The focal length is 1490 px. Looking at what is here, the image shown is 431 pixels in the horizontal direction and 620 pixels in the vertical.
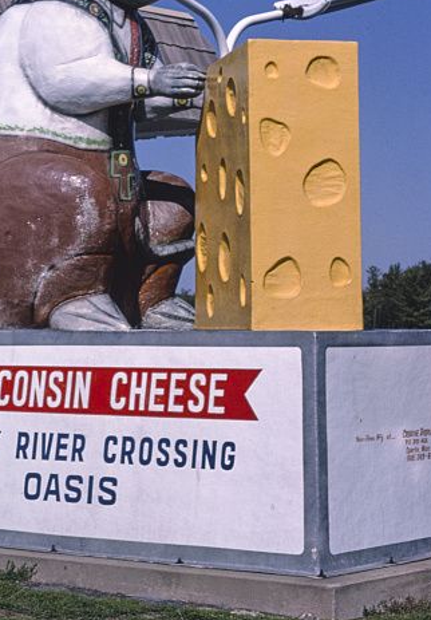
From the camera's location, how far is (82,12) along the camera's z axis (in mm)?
7536

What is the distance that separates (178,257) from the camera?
8.07 meters

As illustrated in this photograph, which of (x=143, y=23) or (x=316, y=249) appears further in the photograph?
(x=143, y=23)

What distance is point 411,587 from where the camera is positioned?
252 inches

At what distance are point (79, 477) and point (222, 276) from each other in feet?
3.88

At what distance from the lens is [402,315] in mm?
46921

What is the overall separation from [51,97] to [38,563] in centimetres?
229

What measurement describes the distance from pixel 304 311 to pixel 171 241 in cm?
152

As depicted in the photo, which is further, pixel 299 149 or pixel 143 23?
pixel 143 23

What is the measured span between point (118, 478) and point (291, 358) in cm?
102

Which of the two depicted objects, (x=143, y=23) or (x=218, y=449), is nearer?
(x=218, y=449)

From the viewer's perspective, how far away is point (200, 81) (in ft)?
24.3

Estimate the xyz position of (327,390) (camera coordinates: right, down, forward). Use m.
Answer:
(0.47, 0.34, 6.41)

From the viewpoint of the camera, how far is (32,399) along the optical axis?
7214 millimetres

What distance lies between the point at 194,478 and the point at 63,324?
1.25 metres

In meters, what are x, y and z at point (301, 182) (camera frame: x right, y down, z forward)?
(0.39, -0.57, 6.75)

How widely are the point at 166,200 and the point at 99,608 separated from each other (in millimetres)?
2685

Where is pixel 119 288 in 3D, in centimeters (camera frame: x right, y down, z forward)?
(-50, -11, 778)

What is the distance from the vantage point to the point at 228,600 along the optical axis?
20.5 feet

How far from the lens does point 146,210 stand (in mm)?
8014

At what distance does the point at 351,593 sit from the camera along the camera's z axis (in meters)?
6.03
